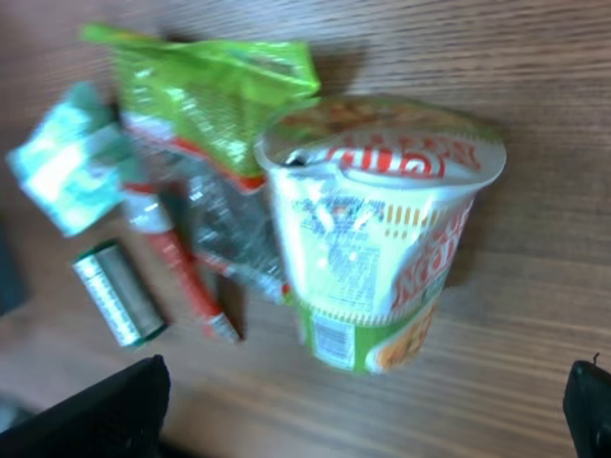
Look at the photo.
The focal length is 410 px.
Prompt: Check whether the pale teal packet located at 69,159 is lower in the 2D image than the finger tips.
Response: No.

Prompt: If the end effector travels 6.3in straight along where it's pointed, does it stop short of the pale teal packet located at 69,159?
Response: Yes.

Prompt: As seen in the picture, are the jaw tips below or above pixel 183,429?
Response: Above.

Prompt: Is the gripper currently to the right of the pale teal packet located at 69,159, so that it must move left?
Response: Yes.

